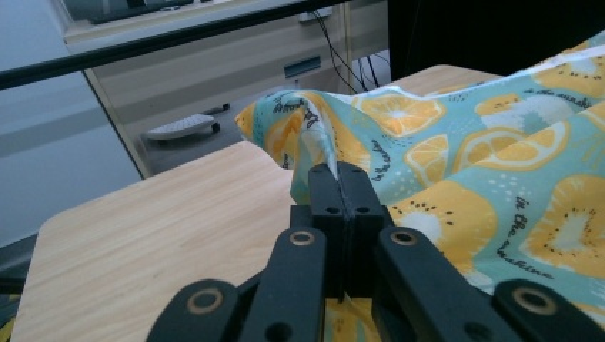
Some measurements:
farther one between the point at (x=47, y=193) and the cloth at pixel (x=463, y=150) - the point at (x=47, y=193)
